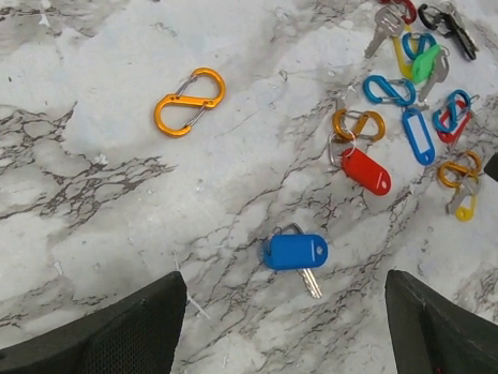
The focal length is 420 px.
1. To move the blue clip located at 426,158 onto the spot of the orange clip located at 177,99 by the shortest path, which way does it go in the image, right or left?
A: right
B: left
B
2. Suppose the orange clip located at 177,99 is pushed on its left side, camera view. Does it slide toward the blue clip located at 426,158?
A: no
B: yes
B
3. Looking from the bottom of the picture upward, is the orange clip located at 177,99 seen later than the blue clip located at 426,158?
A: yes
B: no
A
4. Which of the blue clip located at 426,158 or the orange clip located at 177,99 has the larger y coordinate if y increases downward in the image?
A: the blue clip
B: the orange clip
A
